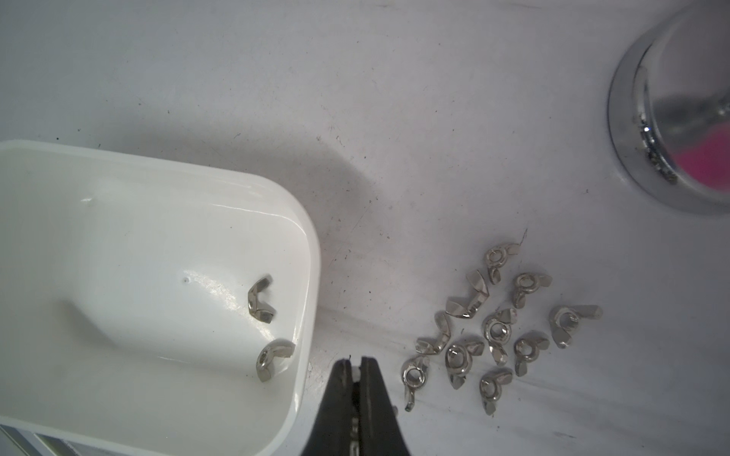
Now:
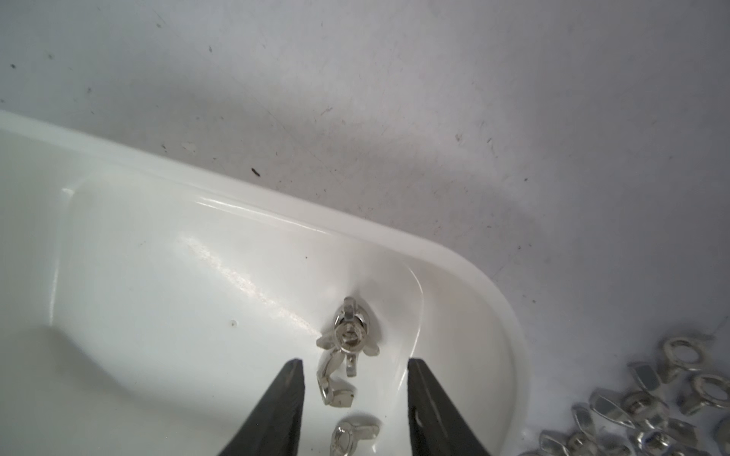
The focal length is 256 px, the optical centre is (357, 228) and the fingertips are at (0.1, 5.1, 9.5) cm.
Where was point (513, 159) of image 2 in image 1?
[354, 146]
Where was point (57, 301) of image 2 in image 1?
[71, 280]
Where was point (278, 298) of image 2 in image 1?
[215, 258]
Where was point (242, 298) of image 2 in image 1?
[192, 262]
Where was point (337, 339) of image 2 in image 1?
[257, 277]
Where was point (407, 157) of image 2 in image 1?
[288, 155]
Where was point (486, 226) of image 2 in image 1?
[346, 190]
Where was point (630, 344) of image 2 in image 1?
[464, 259]
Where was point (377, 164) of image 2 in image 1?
[271, 162]
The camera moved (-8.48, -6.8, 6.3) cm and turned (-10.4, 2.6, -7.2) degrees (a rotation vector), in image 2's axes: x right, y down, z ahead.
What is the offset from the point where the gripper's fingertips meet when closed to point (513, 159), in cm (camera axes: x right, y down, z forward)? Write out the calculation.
In image 1: (354, 146)
Lens distortion: small
Corrected for the turn = (354, 146) rotated by (10.4, -2.6, 7.2) degrees = (356, 91)
Parallax in x = 356 - 513 = -157 px
Pixels from centre = 356 - 357 = -1 px
Depth = (focal length * move right - pixels from centre * move ahead) / parallax = (256 * (-8.48) - (-1) * 6.3) / (-157) = (-2170.88 - (-6.3)) / (-157) = -2164.58 / (-157) = 13.8 cm
Right of the camera ≈ 8.4 cm
Down from the camera ≈ -3.4 cm
From the fingertips = (right, down, depth) - fingertips = (8.4, -3.4, 13.8) - (0.1, 5.1, 9.5) = (8.3, -8.5, 4.3) cm
If I closed now, would that point be between the fingertips? no
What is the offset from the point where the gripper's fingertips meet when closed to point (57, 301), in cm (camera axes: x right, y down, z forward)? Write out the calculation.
In image 1: (71, 280)
Lens distortion: small
Corrected for the turn = (71, 280) rotated by (10.4, -2.6, 7.2) degrees = (44, 196)
Parallax in y = 196 - 301 = -105 px
Pixels from centre = 196 - 228 = -32 px
Depth = (focal length * move down - pixels from centre * move ahead) / parallax = (256 * (-6.8) - (-32) * 6.3) / (-105) = (-1740.8 - (-201.6)) / (-105) = -1539.2 / (-105) = 14.7 cm
Right of the camera ≈ -17.3 cm
Down from the camera ≈ 3.9 cm
From the fingertips = (right, down, depth) - fingertips = (-17.3, 3.9, 14.7) - (0.1, 5.1, 9.5) = (-17.4, -1.2, 5.2) cm
If I closed now, would that point be between the fingertips? no
